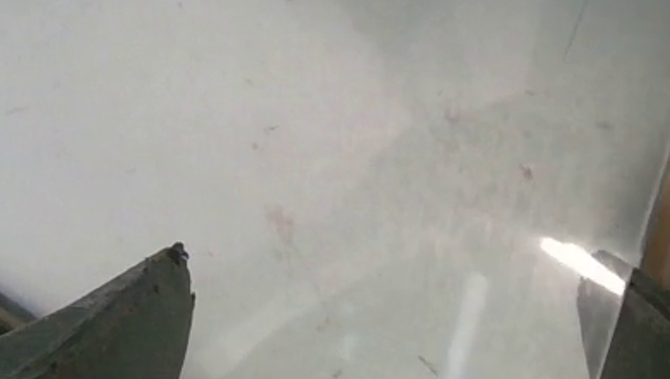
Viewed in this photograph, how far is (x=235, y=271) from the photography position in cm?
23.4

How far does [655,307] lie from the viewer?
0.11 metres

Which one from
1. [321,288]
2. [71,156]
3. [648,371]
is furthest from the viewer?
[71,156]

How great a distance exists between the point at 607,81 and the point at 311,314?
119mm

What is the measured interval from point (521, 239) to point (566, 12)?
0.172 feet

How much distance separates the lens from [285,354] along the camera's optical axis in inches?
9.38

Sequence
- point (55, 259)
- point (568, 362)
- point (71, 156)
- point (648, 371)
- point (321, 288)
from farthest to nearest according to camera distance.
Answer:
point (55, 259) → point (71, 156) → point (321, 288) → point (568, 362) → point (648, 371)

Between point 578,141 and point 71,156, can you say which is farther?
point 71,156

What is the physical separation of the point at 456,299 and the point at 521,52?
0.07 metres

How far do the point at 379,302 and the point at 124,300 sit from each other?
97 mm

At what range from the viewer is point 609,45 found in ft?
0.43

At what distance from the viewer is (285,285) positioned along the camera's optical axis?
22.2 cm

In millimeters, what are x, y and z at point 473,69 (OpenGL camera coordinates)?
(29, 25, -150)

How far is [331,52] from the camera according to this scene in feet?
0.56

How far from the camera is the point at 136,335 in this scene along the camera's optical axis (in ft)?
0.39

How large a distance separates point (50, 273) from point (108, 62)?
12.4 cm

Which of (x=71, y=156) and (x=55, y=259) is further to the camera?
(x=55, y=259)

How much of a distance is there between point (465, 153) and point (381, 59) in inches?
1.10

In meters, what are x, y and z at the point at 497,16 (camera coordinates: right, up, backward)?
(0.032, 0.034, -0.141)

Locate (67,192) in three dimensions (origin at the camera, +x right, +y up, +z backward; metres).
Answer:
(-0.096, -0.001, -0.274)

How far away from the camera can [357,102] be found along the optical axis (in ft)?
0.57

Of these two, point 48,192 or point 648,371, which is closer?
point 648,371

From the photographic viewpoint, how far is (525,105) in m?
0.15
